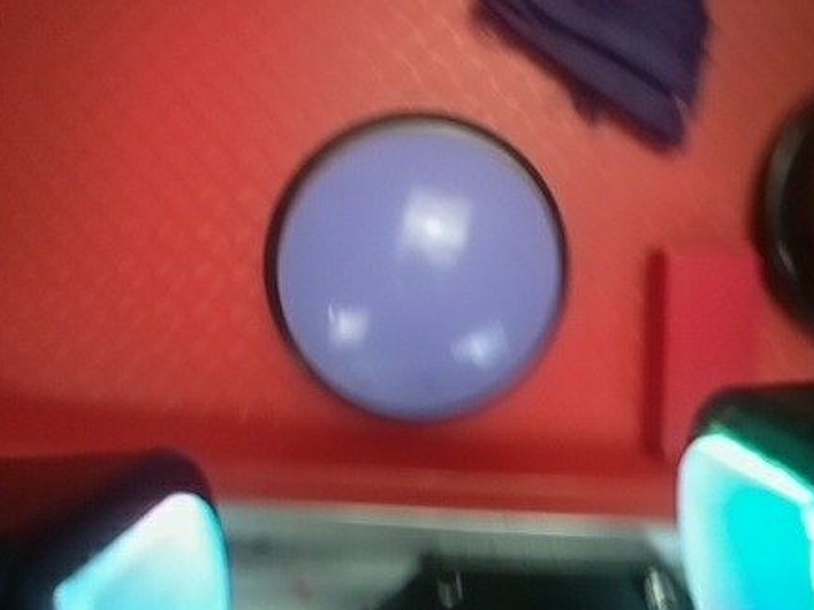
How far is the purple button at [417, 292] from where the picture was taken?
Its depth is about 0.153m.
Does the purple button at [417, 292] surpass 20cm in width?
no
